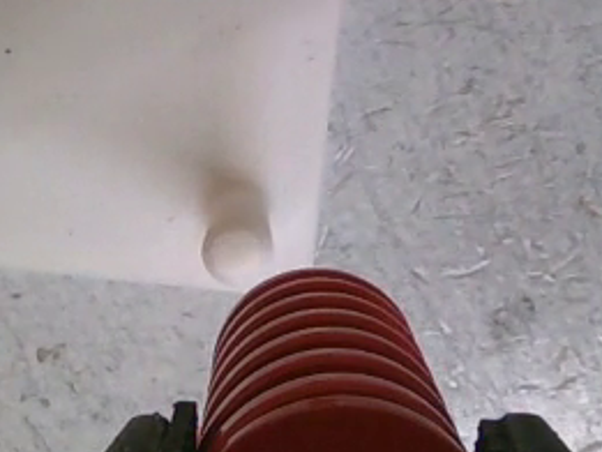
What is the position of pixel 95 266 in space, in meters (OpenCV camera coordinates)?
(-0.051, 0.010, 0.229)

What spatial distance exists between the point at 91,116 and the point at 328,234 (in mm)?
70

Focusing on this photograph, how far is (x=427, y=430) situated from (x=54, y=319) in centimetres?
17.7

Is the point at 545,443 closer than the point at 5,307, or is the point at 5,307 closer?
the point at 545,443

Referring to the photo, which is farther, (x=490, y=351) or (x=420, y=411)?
(x=490, y=351)

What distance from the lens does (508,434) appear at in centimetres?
8.7

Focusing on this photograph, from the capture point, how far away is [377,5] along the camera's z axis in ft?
0.780

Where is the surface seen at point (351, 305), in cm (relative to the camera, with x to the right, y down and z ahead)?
(0.7, 1.0, 11.7)

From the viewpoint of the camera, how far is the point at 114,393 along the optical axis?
24.8 centimetres

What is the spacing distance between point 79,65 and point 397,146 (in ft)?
0.281

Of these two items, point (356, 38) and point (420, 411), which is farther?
point (356, 38)

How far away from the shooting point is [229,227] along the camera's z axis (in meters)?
0.223

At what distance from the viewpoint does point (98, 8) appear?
0.222 m

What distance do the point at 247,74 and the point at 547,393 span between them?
12.2 cm

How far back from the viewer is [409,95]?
0.792 ft

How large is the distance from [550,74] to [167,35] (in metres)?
0.104

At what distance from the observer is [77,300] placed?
244 millimetres

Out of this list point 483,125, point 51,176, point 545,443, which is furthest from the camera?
point 483,125

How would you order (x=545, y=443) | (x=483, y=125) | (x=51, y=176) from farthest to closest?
(x=483, y=125) > (x=51, y=176) > (x=545, y=443)

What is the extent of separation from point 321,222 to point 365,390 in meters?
0.156

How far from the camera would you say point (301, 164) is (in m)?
0.231

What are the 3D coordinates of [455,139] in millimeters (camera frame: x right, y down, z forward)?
(42, -24, 244)

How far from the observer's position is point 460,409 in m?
0.254
